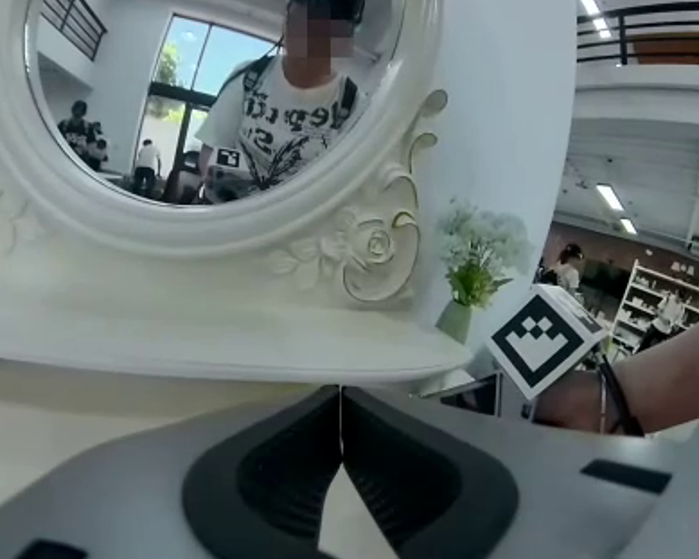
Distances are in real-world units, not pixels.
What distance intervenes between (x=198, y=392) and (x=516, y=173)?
673mm

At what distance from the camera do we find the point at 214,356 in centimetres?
21.8

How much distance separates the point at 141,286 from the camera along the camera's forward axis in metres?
0.242

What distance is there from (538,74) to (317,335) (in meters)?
0.733

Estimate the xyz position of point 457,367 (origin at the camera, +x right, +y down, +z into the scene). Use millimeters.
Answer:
(131, 109, 316)

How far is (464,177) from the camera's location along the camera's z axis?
0.421 m

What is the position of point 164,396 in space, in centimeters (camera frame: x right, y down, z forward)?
(-18.4, 12.1, 23.3)

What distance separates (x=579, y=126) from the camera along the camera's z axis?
2.211 metres

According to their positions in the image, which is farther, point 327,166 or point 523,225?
point 523,225

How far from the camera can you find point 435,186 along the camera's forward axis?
39.2 cm

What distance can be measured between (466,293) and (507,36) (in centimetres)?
51.0

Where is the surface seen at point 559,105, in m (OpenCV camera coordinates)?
(0.586, -0.466, 0.553)

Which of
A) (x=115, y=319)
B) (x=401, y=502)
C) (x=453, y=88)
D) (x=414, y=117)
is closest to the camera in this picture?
(x=401, y=502)

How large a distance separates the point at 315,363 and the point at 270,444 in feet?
0.610

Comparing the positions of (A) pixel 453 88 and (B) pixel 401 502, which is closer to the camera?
(B) pixel 401 502

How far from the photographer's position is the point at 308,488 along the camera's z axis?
0.084m

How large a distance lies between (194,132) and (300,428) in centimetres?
29.3

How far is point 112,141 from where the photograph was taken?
0.200 m

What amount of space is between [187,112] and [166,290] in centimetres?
19.0

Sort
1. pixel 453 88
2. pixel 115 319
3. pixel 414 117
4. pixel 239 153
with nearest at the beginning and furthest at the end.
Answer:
pixel 115 319 < pixel 239 153 < pixel 414 117 < pixel 453 88

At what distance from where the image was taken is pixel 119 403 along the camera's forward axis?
8.26 inches

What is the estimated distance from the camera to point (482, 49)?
1.141ft

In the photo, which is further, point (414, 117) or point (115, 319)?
point (414, 117)
